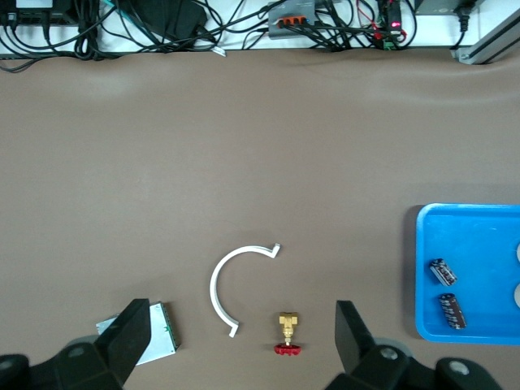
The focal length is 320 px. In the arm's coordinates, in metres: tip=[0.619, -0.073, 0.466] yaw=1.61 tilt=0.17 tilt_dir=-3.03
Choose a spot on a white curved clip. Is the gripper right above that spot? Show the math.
White curved clip: pixel (271, 253)
Going straight down, the gripper lands at: (261, 250)
Offset right in the image ≈ 0.020 m
Offset up in the image ≈ -0.008 m
Image right, in the arm's axes = (cos(yaw), sin(yaw)) = (cos(1.61), sin(1.61)) = (-0.039, 0.999)
Image up, in the arm's axes = (-sin(yaw), cos(yaw)) = (-0.999, -0.039)
Move = offset right · image right + offset up · image up = 0.020 · (-0.039, 0.999) + (-0.008) · (-0.999, -0.039) = (0.007, 0.020) m
New position = tip + move = (0.619, -0.073) + (0.007, 0.020) = (0.626, -0.053) m
Distance to move = √(0.007² + 0.020²) = 0.021 m
Lined up (within 0.02 m)? 0.021 ≥ 0.02, so no
